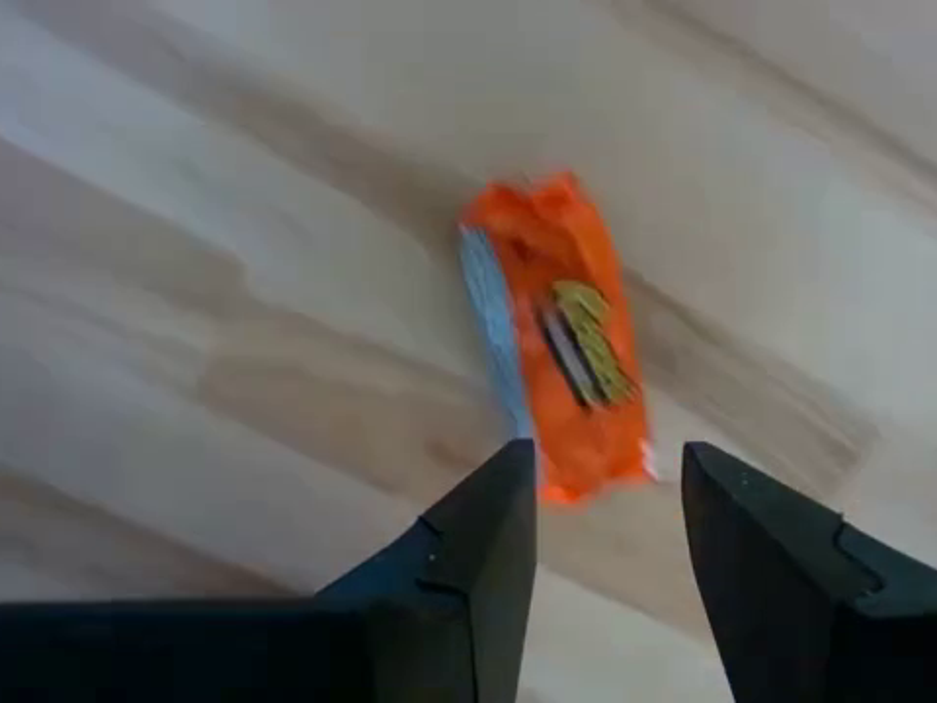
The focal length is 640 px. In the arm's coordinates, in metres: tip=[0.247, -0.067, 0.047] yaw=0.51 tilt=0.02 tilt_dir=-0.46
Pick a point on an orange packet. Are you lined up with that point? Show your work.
Orange packet: at (541, 223)
Going straight down, the gripper lands at: (596, 374)
Offset right in the image: about -0.012 m
Offset up in the image: about 0.034 m
Image right, in the arm's axes = (cos(yaw), sin(yaw)) = (cos(0.51), sin(0.51)) = (0.873, 0.488)
Image up, in the arm's axes = (-sin(yaw), cos(yaw)) = (-0.488, 0.873)
Move = offset right * image right + offset up * image up = -0.012 * (0.873, 0.488) + 0.034 * (-0.488, 0.873) = (-0.027, 0.024) m
New position = tip + move = (0.247, -0.067) + (-0.027, 0.024) = (0.220, -0.043) m
Distance to move = sqrt((-0.027)^2 + 0.024^2) = 0.036 m
Lined up (within 0.02 m)? 0.036 >= 0.02, so no
